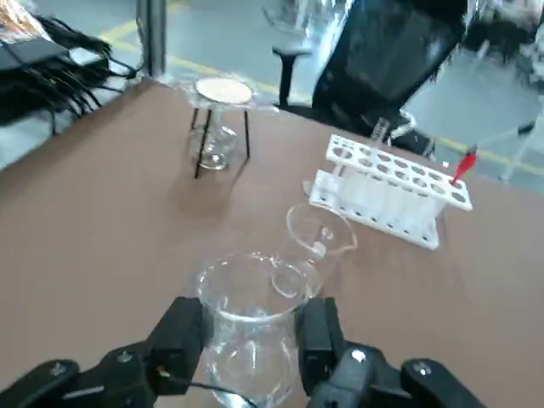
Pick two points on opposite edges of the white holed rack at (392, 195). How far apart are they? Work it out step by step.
True size: about 11.7 cm
Edge pixels: (379, 229), (405, 160)
Size in the image = sqrt((405 - 379)^2 + (229 - 160)^2) = 74 px
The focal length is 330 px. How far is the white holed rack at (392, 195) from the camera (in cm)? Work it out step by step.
Depth = focal length * true size / size in the image = 330 * 11.7 / 74 = 52.2 cm
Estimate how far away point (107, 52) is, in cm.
69.3
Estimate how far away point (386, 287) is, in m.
0.449
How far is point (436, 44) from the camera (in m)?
1.201
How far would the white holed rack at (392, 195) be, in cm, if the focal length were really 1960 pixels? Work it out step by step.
Depth = focal length * true size / size in the image = 1960 * 11.7 / 74 = 309.9 cm
